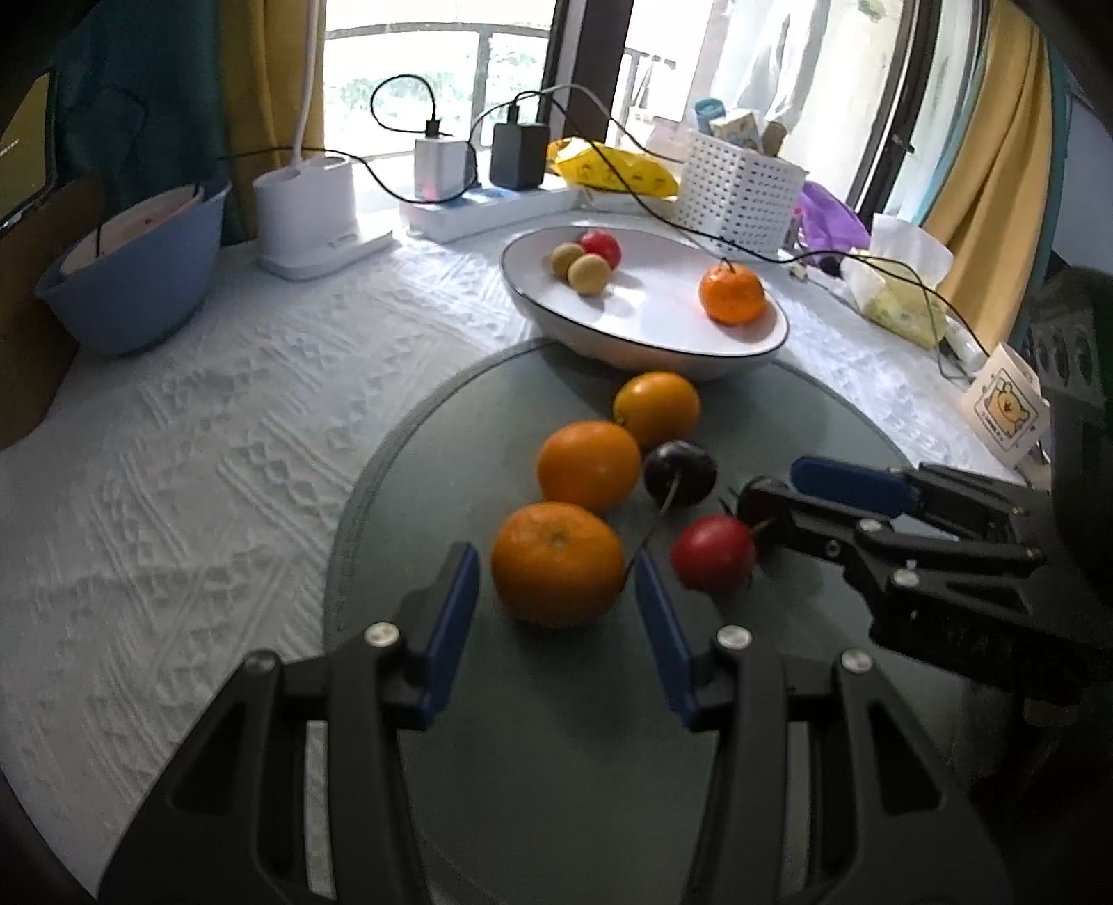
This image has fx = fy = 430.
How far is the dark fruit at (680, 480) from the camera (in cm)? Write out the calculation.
Physical span ~ 2.5 cm
Opposite edges: (679, 440), (681, 507)
Apparent span = sqrt((681 - 679)**2 + (507 - 440)**2) = 67 px
Depth = focal length * physical span / apparent span = 430 * 2.5 / 67 = 16.0 cm
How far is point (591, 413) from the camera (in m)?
0.192
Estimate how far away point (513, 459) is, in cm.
16.8
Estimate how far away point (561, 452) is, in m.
0.140
